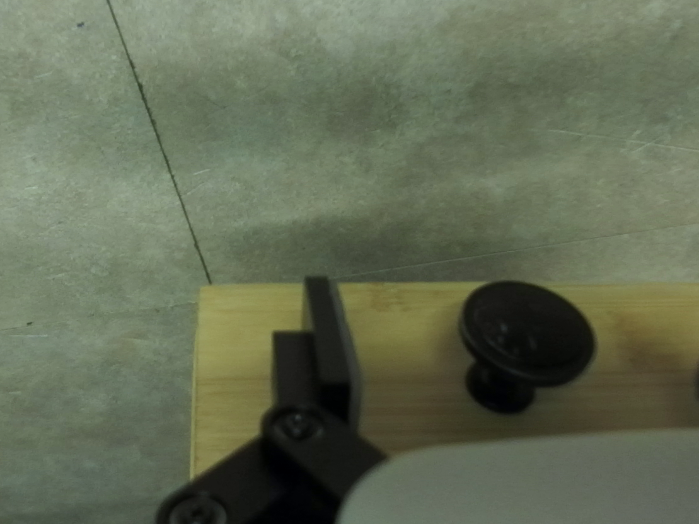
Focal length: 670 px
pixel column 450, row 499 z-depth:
76 mm
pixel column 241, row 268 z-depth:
309 mm
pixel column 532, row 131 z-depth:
276 mm
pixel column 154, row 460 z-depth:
430 mm
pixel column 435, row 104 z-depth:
260 mm
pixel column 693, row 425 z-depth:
181 mm
